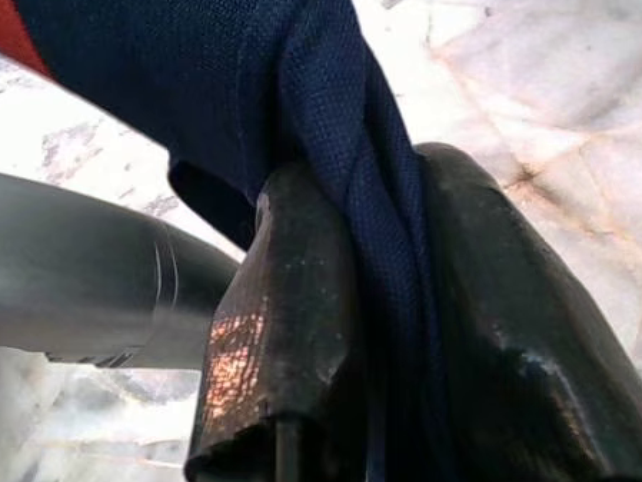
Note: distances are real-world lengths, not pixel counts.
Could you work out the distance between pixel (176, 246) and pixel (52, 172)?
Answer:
94.9 centimetres.
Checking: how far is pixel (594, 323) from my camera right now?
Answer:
6.2 centimetres.
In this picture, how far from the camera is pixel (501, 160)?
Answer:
94.3 centimetres.
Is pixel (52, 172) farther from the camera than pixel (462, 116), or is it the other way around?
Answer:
Pixel (52, 172).
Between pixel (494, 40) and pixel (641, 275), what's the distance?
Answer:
52.7 centimetres.
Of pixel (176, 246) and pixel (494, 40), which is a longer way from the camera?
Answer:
Pixel (494, 40).
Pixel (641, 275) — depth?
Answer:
79.9 centimetres.
